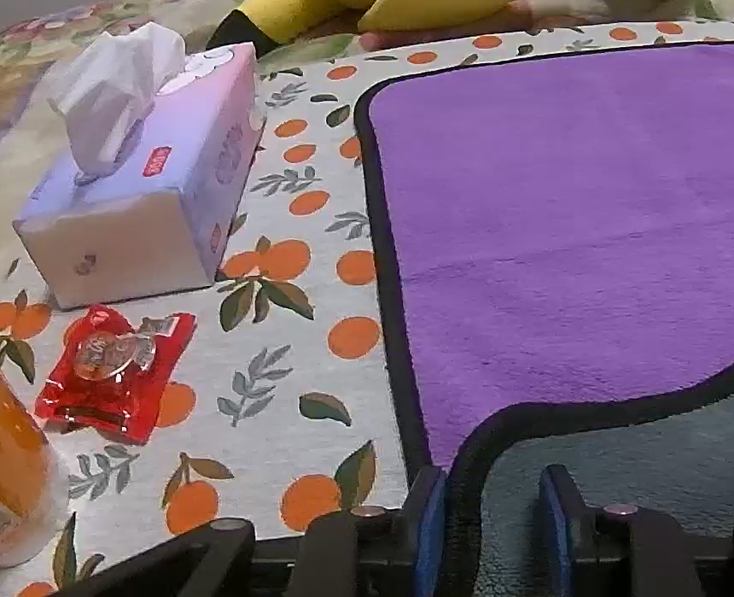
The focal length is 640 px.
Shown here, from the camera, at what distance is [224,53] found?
1.109 feet

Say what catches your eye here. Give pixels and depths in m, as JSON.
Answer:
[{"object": "orange-print cloth", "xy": [315, 342], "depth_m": 0.245}, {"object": "purple towel", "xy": [645, 222], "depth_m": 0.253}]

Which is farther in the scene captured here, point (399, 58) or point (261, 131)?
point (399, 58)

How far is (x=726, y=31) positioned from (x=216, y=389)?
1.430ft

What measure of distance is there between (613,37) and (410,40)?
0.522 ft

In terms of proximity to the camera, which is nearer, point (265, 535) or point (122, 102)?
point (265, 535)

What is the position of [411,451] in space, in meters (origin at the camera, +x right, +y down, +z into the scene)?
(0.014, 0.048, 0.198)

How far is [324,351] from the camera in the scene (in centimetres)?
24.1

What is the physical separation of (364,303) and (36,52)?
0.63 meters

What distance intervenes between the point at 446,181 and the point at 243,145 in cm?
11.4

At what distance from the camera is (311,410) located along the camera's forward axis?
22.2 cm

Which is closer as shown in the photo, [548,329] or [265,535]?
[265,535]

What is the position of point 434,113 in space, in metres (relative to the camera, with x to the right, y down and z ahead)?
(0.036, -0.105, 0.349)

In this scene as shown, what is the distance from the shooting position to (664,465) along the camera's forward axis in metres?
0.15

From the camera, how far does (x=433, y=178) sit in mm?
301

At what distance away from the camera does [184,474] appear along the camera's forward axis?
0.21 metres

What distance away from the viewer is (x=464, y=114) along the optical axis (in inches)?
13.46

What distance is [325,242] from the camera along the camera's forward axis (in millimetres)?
286
